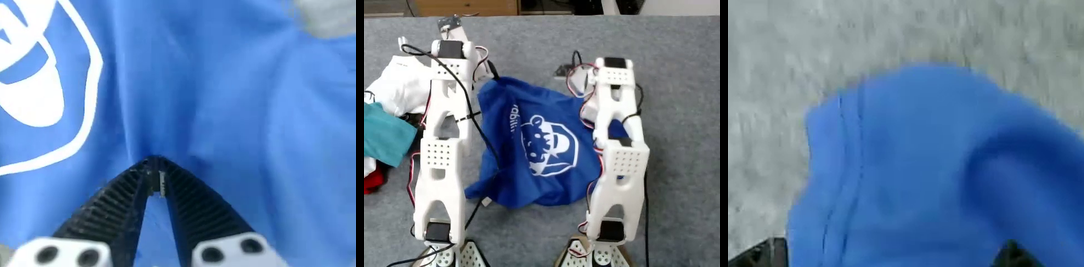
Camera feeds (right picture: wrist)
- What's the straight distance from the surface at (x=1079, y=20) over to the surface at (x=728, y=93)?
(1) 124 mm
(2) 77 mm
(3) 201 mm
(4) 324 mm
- (1)
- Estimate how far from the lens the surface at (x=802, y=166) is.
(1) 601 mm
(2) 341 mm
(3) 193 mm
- (3)
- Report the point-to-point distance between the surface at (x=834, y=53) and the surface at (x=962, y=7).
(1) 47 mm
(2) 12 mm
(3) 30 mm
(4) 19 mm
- (1)
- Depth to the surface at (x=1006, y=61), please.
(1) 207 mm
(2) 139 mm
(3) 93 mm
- (1)
